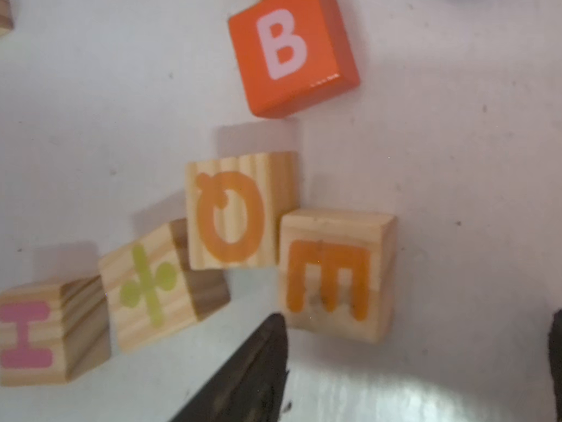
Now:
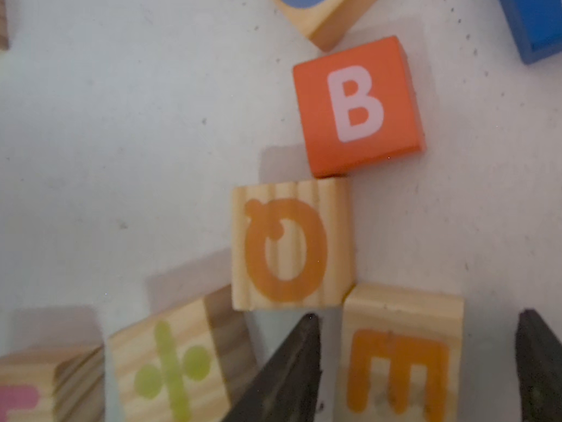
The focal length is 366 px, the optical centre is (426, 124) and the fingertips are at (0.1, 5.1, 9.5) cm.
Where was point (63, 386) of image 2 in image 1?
[69, 302]
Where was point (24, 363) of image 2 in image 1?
[38, 285]
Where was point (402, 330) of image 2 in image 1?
[330, 239]
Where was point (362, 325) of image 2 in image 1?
[296, 237]
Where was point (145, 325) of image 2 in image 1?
[125, 248]
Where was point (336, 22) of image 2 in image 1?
out of view
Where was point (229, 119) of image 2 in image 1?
[191, 72]
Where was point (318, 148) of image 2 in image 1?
[254, 87]
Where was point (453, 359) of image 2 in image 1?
[374, 262]
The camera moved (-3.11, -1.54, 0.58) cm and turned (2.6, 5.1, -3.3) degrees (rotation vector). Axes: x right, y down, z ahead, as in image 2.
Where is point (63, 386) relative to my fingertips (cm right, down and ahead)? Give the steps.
In image 1: (69, 302)
Lens distortion: small
Without the rotation = (69, 302) rotated by (-2.6, -5.1, 3.3) degrees = (-23, 318)
Shift in x = -23 - 63 = -86 px
Pixels from centre = -23 - 426 = -449 px
Depth = (focal length * move right - pixels from centre * move ahead) / shift = (366 * (-3.11) - (-449) * 0.58) / (-86) = (-1138.26 - (-260.42)) / (-86) = -877.84 / (-86) = 10.2 cm
Right of the camera: about -10.2 cm
Down from the camera: about 6.8 cm
Offset = (right, down, depth) - fingertips = (-10.2, 6.8, 10.2) - (0.1, 5.1, 9.5) = (-10.3, 1.7, 0.7) cm
Would closing now pinch that exact spot? no
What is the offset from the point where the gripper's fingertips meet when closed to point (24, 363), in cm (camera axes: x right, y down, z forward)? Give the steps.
In image 1: (38, 285)
Lens distortion: small
Without the rotation = (38, 285) rotated by (-2.6, -5.1, 3.3) degrees = (-59, 298)
Shift in x = -59 - 24 = -83 px
Pixels from centre = -59 - 426 = -485 px
Depth = (focal length * move right - pixels from centre * move ahead) / shift = (366 * (-3.11) - (-485) * 0.58) / (-83) = (-1138.26 - (-281.3)) / (-83) = -856.96 / (-83) = 10.3 cm
Right of the camera: about -11.4 cm
Down from the camera: about 6.3 cm
Offset = (right, down, depth) - fingertips = (-11.4, 6.3, 10.3) - (0.1, 5.1, 9.5) = (-11.5, 1.2, 0.8) cm
Would closing now pinch that exact spot? no
